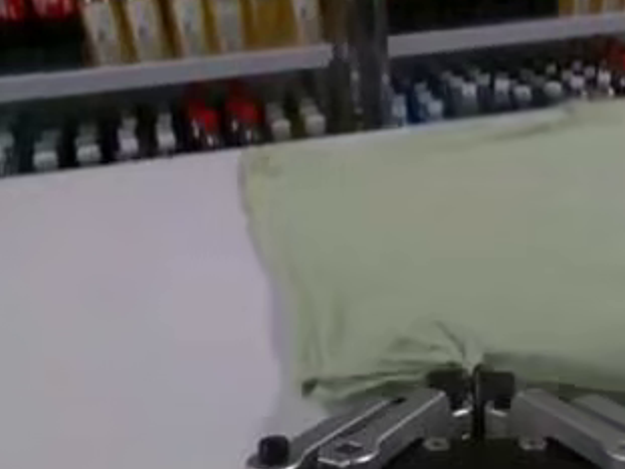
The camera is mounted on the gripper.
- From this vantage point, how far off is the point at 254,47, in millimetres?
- around 1307 millimetres
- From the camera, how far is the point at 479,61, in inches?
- around 64.1 inches
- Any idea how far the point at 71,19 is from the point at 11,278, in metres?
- around 0.883 metres
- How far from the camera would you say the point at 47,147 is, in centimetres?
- around 135.5 centimetres
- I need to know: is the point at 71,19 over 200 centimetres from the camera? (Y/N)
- N
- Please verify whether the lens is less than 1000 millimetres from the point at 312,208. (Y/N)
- Y
